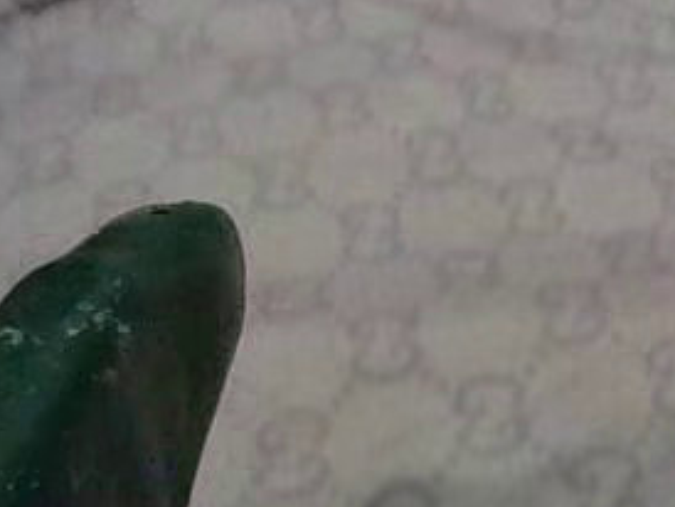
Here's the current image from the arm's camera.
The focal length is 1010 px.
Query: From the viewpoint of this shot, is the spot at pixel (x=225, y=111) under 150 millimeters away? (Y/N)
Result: N.
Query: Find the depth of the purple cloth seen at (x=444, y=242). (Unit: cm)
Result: It's roughly 20.6 centimeters from the lens.
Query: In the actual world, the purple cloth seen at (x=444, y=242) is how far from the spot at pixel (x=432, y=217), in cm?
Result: Estimated: 0.7 centimeters.
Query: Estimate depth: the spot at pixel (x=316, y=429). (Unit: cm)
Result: Looks like 17.7 centimeters.
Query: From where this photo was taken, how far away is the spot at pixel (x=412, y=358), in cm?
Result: The depth is 18.5 centimeters.
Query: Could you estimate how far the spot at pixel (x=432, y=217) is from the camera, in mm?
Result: Roughly 211 millimeters.
